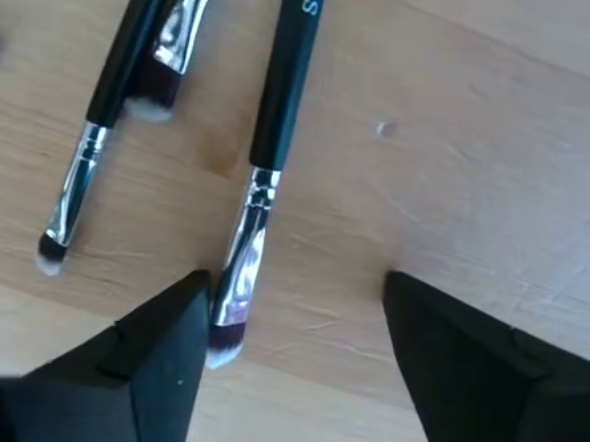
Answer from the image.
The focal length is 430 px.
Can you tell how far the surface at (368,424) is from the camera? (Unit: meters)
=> Roughly 0.124 meters.
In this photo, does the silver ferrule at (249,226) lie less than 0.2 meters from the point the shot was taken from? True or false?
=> True.
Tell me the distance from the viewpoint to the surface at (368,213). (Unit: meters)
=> It's roughly 0.102 meters from the lens.
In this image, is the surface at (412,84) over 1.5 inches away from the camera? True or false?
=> True.
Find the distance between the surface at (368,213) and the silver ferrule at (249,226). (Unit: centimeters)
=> My estimate is 2.8 centimeters.
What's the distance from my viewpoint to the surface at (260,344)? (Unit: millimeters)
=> I'd say 112 millimeters.
